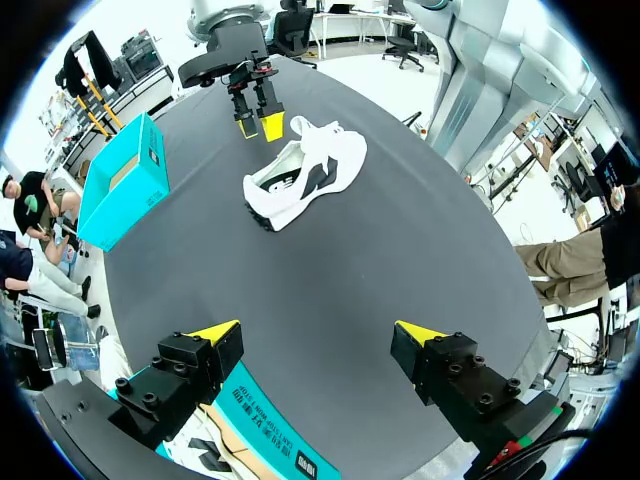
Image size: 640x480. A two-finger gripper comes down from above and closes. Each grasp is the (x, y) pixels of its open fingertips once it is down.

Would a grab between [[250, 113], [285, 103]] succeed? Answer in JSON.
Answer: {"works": false, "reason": "misses"}

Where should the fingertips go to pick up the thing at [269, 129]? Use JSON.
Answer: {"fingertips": [[249, 101], [281, 92]]}

